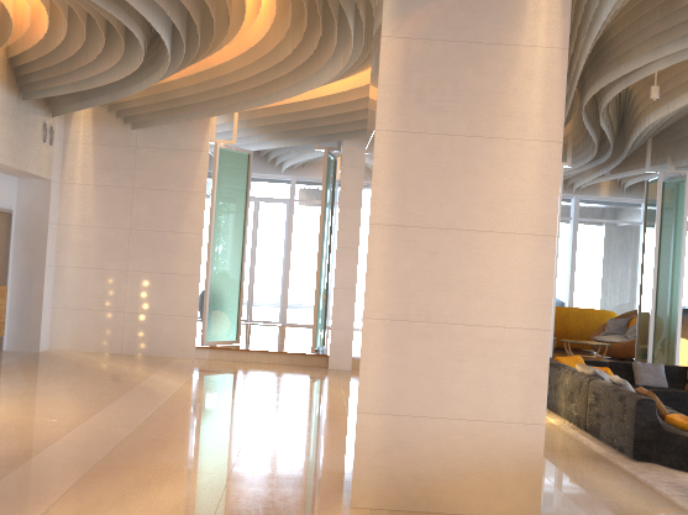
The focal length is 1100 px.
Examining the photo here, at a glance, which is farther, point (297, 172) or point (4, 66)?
point (297, 172)

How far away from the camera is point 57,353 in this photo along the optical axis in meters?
16.3

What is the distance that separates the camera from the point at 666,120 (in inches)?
575

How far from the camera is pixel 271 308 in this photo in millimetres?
24482

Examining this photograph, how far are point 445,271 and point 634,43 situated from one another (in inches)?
139

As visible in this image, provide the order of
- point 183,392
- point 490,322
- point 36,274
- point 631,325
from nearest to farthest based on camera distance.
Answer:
point 490,322, point 183,392, point 36,274, point 631,325

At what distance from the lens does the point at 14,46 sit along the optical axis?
13.4m

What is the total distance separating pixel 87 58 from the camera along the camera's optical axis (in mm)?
12200

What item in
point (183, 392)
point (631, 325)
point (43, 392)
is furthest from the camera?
point (631, 325)

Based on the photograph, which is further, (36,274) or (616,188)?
(616,188)

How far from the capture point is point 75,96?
49.1ft

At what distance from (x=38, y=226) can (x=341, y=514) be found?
10653 millimetres

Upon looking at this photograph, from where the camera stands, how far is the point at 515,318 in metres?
7.28

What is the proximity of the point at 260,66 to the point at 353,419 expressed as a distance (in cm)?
609

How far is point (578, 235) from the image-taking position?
24692 millimetres

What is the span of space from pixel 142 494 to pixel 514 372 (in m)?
2.58

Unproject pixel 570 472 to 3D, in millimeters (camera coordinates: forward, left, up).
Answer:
(9181, -1877, -1785)

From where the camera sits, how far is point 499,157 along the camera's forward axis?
7.29m

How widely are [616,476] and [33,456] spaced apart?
15.4ft

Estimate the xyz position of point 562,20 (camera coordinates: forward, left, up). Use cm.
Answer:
(730, -145, 158)

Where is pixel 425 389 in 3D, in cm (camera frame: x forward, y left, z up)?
(726, -54, -87)

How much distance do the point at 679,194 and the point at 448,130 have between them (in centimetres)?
1128

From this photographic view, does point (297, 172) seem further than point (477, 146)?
Yes
